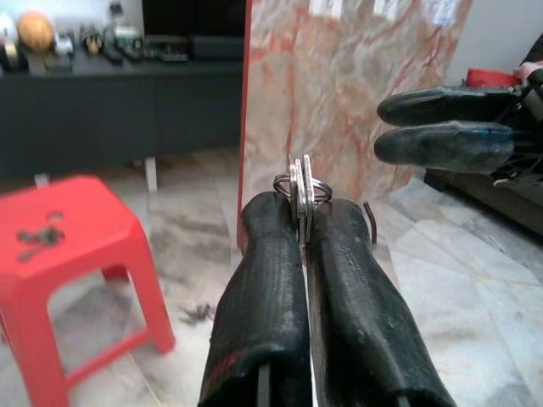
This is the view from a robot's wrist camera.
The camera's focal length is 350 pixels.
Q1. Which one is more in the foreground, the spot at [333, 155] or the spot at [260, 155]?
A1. the spot at [260, 155]

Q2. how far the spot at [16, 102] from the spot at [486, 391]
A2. 62.0 inches

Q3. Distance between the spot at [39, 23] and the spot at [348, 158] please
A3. 45.1 inches

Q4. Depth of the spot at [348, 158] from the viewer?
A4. 42.4 inches

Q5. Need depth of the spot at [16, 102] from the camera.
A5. 38.7 inches

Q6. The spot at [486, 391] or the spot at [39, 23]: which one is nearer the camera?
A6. the spot at [486, 391]

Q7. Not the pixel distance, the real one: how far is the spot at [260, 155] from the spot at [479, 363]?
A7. 36.0 inches

